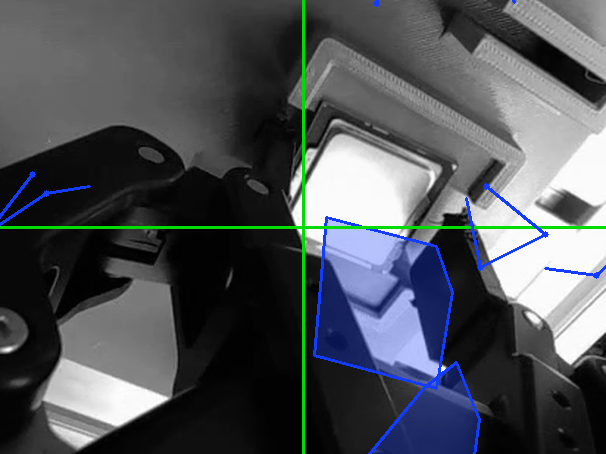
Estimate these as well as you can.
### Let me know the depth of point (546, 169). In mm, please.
154 mm, roughly.

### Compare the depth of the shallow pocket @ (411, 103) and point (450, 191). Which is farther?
That would be point (450, 191).

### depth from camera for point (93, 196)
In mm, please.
Approximately 95 mm.

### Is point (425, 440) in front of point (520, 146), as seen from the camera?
Yes

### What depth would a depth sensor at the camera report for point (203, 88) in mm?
That's 146 mm.

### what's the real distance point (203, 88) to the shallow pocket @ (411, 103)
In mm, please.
Around 51 mm.

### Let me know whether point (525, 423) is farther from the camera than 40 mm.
Yes

